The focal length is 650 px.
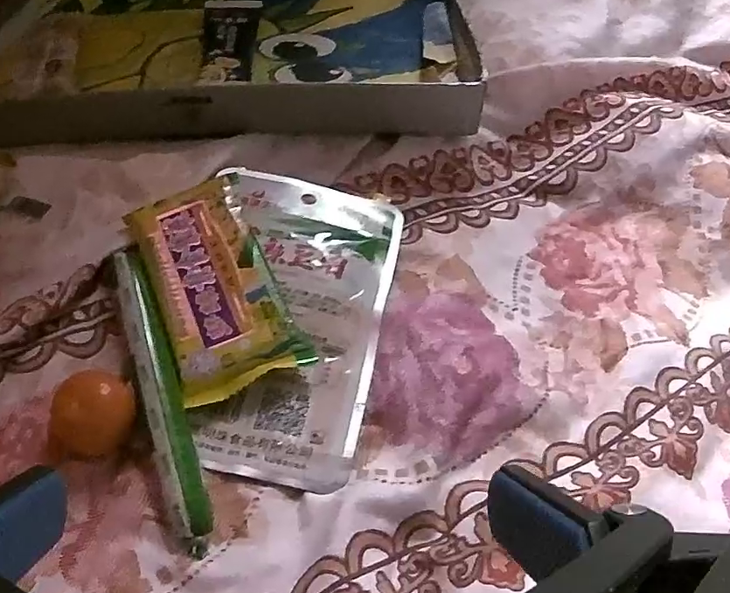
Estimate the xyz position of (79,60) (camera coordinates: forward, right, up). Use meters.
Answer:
(0.432, -0.208, 0.178)

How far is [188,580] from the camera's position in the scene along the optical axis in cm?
20.8

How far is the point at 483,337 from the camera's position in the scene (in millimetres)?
292

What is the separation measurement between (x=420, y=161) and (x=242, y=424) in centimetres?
18.9

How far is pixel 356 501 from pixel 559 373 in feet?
0.394

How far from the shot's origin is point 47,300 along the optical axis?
0.267 m

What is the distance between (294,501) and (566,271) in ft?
0.646

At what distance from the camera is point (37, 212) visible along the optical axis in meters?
0.303

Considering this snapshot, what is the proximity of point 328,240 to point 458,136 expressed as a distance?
5.17 inches

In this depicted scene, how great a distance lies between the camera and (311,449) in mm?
250

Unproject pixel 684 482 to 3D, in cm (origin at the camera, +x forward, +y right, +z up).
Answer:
(25.5, 14.2, -7.9)

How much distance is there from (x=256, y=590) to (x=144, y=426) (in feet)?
0.261

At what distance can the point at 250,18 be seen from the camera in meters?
0.461

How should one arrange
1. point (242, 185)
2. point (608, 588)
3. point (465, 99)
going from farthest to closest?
1. point (465, 99)
2. point (242, 185)
3. point (608, 588)

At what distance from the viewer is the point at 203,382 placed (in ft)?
0.841

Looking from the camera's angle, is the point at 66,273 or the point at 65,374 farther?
the point at 66,273

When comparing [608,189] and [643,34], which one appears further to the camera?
[643,34]

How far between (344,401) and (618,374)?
0.134 metres

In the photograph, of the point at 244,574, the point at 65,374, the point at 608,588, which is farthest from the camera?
the point at 65,374

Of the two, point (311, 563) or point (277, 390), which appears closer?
point (311, 563)

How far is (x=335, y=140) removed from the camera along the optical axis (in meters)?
0.372

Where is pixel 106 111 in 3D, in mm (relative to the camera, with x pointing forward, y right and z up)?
(344, -146, 108)

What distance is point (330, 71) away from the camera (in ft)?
1.376
